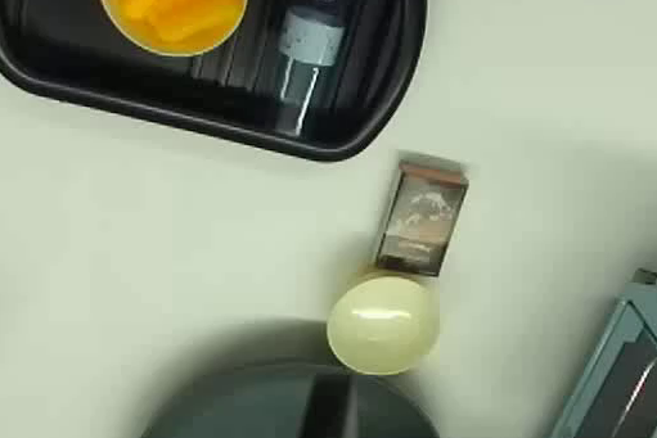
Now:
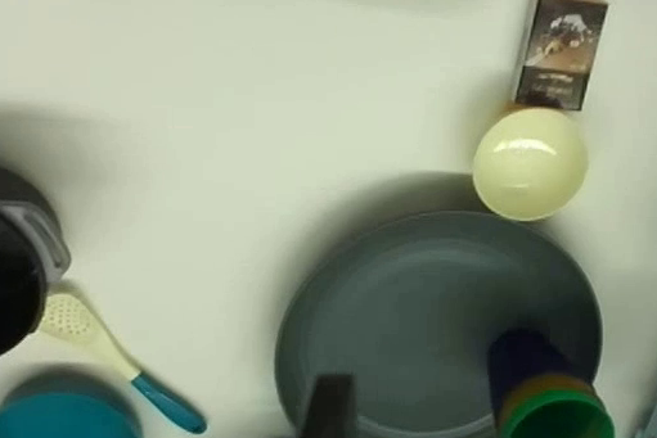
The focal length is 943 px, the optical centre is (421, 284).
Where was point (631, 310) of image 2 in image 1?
out of view
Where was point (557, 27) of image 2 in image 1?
[418, 202]
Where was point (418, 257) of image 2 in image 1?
[274, 397]
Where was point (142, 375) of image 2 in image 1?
out of view
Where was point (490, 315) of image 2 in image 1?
out of view
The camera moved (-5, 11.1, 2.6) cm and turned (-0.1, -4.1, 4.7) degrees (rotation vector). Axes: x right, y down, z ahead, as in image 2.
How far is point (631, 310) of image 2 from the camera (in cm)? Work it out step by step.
In image 1: out of view, so can't triangulate
Estimated depth ≈ 75.6 cm
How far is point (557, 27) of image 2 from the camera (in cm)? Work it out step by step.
In image 1: (418, 202)
Lens distortion: small
Corrected for the turn = (418, 202) rotated by (0.1, 4.1, -4.7) degrees = (479, 198)
Disparity in y = 198 - 27 = 171 px
Pixels from centre = 198 - 284 = -86 px
Depth = (focal length * move down - pixels from centre * move ahead) / disparity = (943 * 11.1 - (-86) * 2.6) / 171 = (10467.3 - (-223.6)) / 171 = 10690.9 / 171 = 62.5 cm
